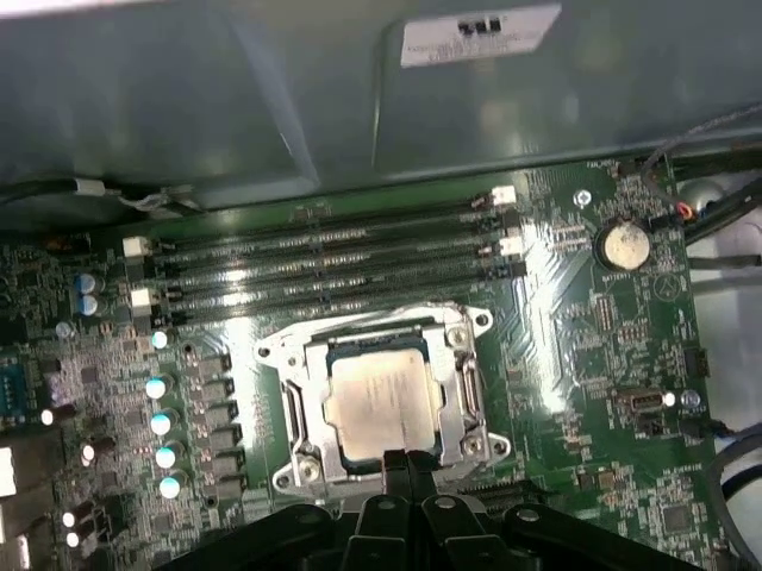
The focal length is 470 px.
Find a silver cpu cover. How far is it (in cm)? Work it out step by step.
Location: (376, 381)
Edge pixels: (285, 413), (480, 387)
Size in the image = sqrt((480 - 285)^2 + (413 - 387)^2) = 197 px
Real size: about 8.2 cm
Distance from the camera = focal length * real size / size in the image = 470 * 8.2 / 197 = 19.6 cm
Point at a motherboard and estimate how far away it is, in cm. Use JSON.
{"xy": [173, 345], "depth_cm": 20.0}
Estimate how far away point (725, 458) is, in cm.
18.7
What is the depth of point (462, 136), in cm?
15.9
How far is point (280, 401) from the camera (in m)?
0.201
